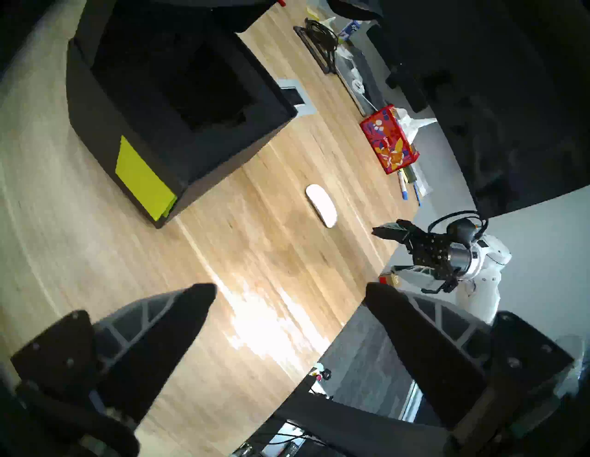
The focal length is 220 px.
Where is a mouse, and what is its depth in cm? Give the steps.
Location: (320, 206)
Endpoints: (310, 184), (335, 224)
Apparent span = sqrt((335 - 310)^2 + (224 - 184)^2) = 47 px
Physical span ≈ 11.7 cm
Depth = focal length * physical span / apparent span = 220 * 11.7 / 47 = 54.8 cm
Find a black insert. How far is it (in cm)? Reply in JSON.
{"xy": [212, 89], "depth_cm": 25.0}
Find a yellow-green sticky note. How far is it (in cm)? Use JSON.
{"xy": [143, 181], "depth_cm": 21.5}
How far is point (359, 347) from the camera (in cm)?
158.3
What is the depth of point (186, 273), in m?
0.316
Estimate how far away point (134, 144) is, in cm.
18.3
